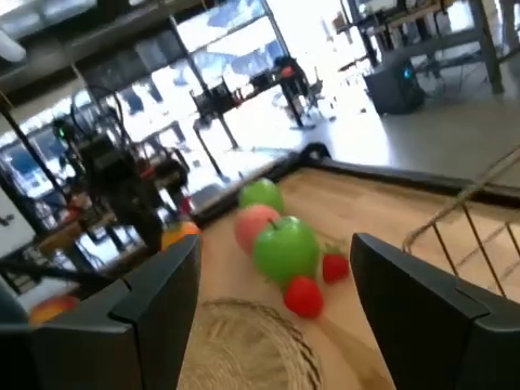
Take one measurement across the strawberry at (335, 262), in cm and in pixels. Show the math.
True size: about 3.9 cm
Edges: (335, 247), (335, 281)
Size in pixels = 281 - 247 = 34 px
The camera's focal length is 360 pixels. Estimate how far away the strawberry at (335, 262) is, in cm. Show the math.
Distance from the camera = focal length * true size / size in pixels = 360 * 3.9 / 34 = 41.3 cm
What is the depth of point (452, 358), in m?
0.063
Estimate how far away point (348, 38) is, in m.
3.747
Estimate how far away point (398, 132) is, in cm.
327.6
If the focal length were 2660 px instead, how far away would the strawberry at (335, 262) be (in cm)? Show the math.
Distance from the camera = focal length * true size / size in pixels = 2660 * 3.9 / 34 = 305.1 cm
